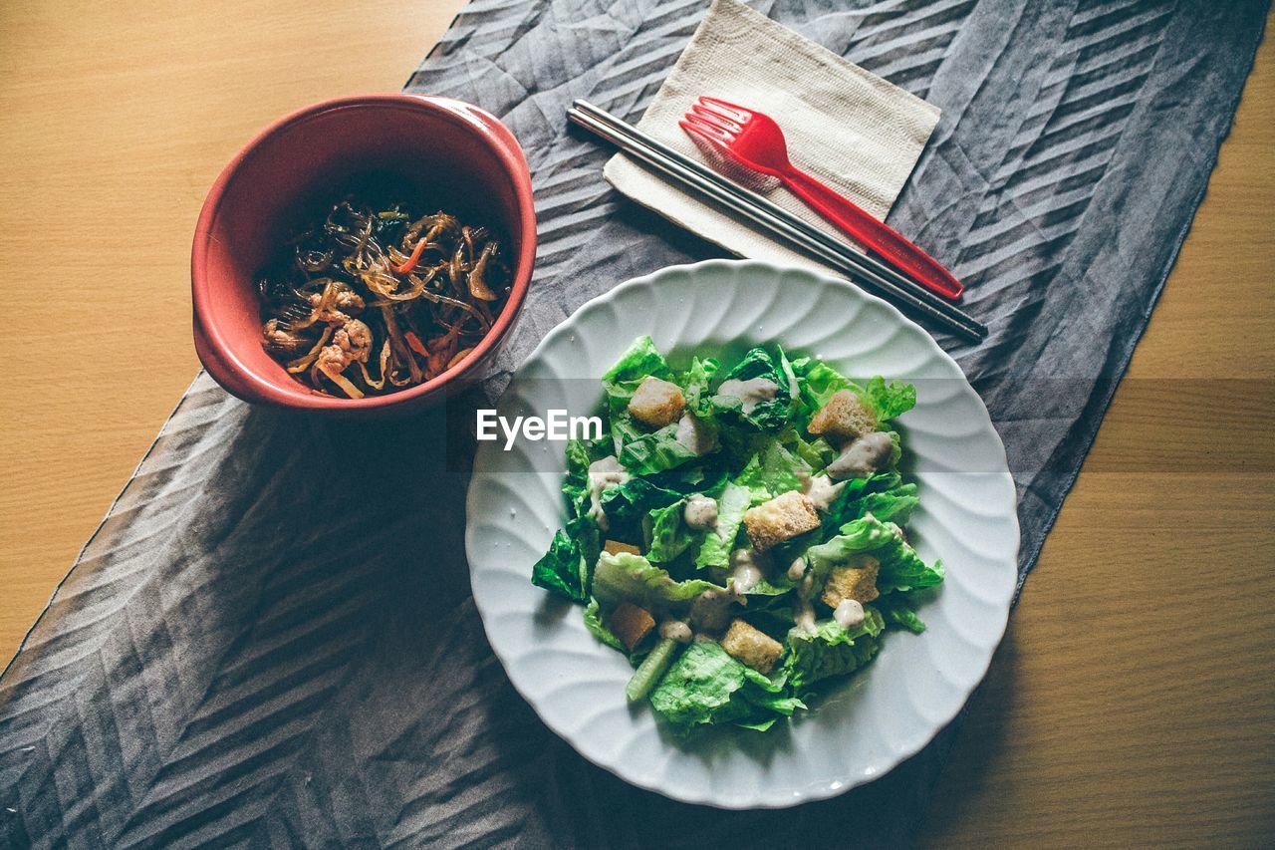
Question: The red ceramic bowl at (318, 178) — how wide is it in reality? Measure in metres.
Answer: Approximately 0.155 m.

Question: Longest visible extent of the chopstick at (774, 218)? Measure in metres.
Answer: Approximately 0.242 m.

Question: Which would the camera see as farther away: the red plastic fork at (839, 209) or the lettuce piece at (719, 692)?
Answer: The red plastic fork.

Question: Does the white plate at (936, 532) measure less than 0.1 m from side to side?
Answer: No.

